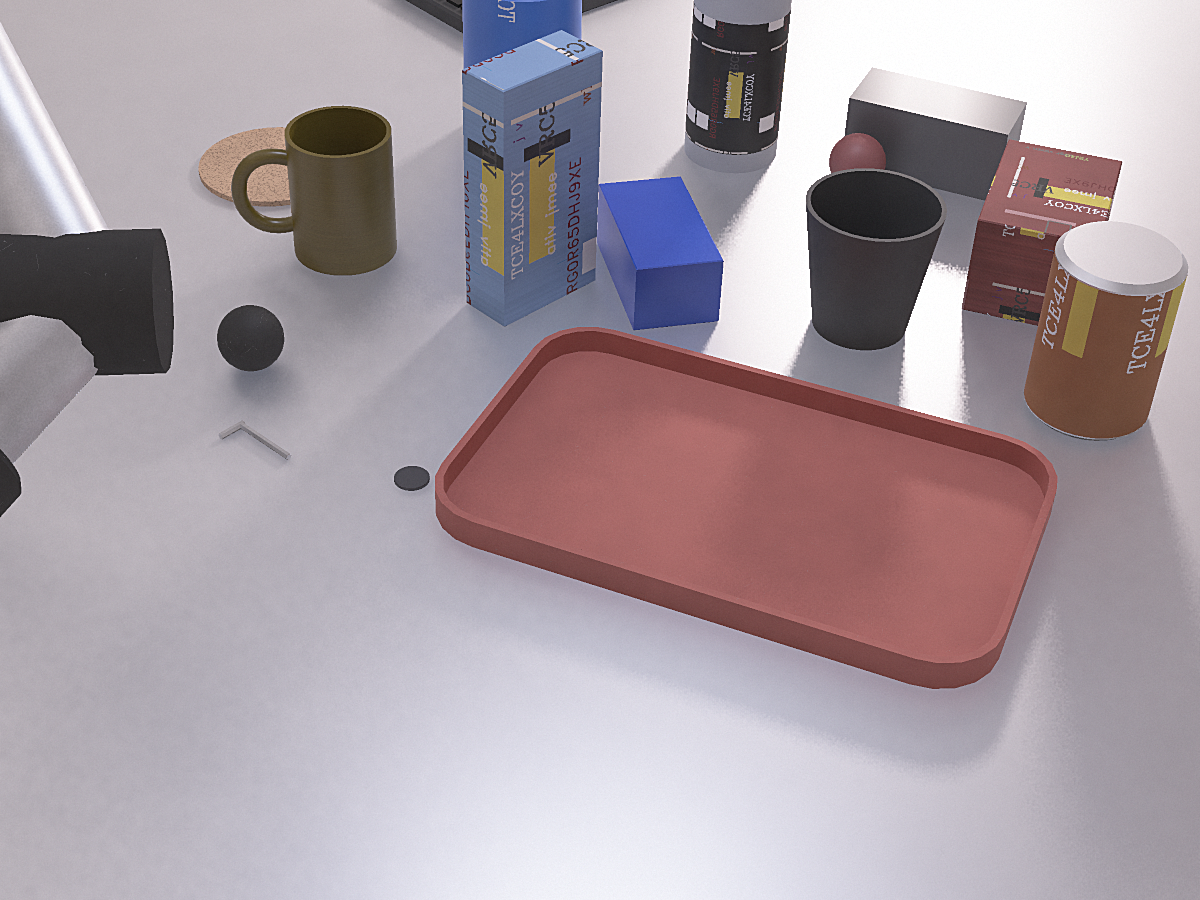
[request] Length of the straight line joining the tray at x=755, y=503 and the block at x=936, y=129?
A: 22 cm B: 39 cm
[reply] B
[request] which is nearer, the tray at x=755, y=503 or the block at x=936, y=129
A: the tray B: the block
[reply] A
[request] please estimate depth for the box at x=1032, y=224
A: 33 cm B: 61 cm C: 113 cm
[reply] C
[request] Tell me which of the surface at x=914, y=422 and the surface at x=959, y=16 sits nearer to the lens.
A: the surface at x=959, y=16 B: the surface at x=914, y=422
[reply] B
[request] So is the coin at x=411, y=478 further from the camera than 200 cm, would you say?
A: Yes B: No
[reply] B
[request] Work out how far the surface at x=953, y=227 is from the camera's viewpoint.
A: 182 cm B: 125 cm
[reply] B
